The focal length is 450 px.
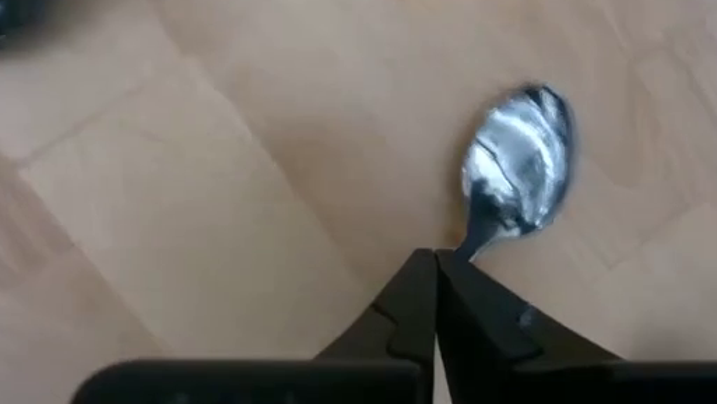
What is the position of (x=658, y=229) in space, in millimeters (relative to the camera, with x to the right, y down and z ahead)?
(79, 7, 113)

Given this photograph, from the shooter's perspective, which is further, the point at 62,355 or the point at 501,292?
the point at 62,355

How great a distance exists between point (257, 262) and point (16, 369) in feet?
0.187

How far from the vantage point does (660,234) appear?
0.372 ft

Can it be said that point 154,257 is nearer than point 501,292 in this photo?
No

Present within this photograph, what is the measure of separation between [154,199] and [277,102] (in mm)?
35

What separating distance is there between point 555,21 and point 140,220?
4.27 inches

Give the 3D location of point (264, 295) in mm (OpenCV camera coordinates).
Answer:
(-21, 22, 107)

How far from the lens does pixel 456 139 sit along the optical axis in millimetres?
107

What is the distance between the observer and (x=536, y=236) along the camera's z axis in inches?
4.36

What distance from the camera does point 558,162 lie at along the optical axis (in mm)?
100

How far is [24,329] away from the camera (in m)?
0.104

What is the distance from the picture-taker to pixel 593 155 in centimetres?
11.0

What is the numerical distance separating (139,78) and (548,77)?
9.5cm

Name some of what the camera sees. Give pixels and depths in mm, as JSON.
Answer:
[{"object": "silver spoon", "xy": [522, 162], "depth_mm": 99}]

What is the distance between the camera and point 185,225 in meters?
0.105

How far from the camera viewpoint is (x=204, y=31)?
0.101 meters
